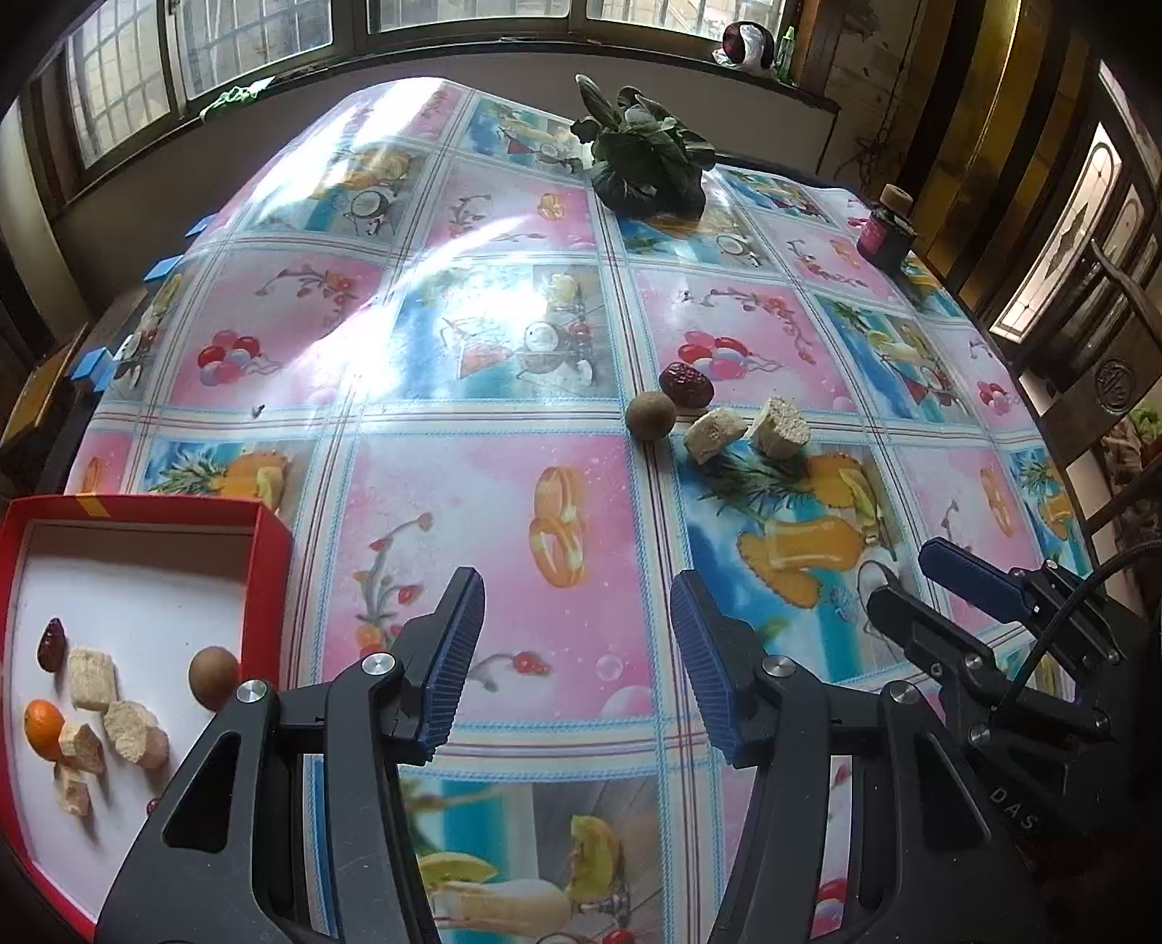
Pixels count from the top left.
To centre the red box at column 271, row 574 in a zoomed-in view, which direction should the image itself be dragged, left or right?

right

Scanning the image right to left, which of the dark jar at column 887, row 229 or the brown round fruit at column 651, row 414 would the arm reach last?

the brown round fruit

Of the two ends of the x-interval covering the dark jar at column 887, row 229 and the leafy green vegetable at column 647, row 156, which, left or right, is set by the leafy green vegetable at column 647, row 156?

left

